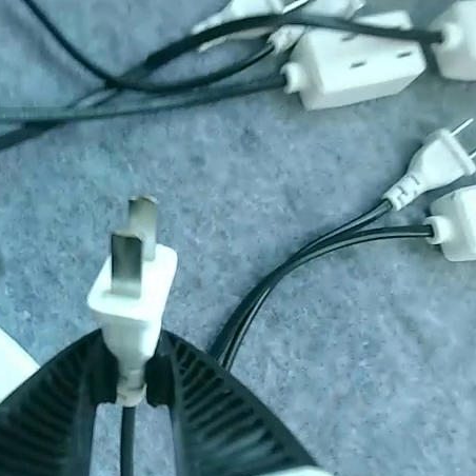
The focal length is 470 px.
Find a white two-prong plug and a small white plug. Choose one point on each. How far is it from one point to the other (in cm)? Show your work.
White two-prong plug: pixel (127, 297), depth: about 10.1 cm
Small white plug: pixel (441, 162), depth: about 20.2 cm
Gap in the image plane: about 13.3 cm
Depth gap = 20.2 - 10.1 = 10.1 cm
Total distance = sqrt(gap in the image plane^2 + depth gap^2) = sqrt(13.3^2 + 10.1^2) = 16.7 cm
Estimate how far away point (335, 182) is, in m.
0.20
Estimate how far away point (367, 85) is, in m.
0.19
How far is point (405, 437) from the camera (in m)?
0.19
